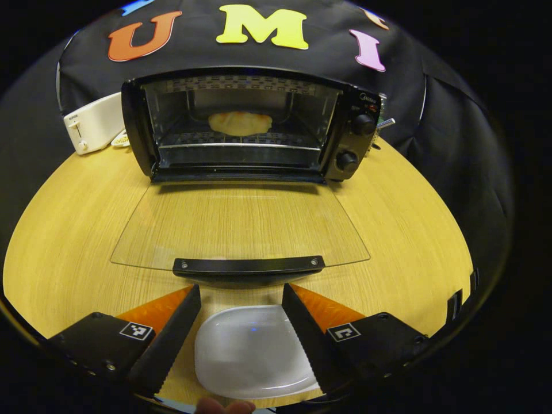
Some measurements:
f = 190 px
Q: More than 33cm between the camera and the surface at <255, 170>?
A: Nope.
Q: camera to the surface at <325, 134> distance pls
A: Approx. 21.7cm.
Q: For my depth test, please say which of the surface at <149, 280> and the surface at <333, 171> is the farther object.
A: The surface at <333, 171>.
Q: I'd like the distance from the camera to the surface at <369, 263>.
A: Approx. 19.6cm.
Q: Find the distance between the surface at <160, 121> and the camera.
A: Approx. 19.1cm.
Q: depth from camera for the surface at <179, 185>
A: Approx. 23.9cm.
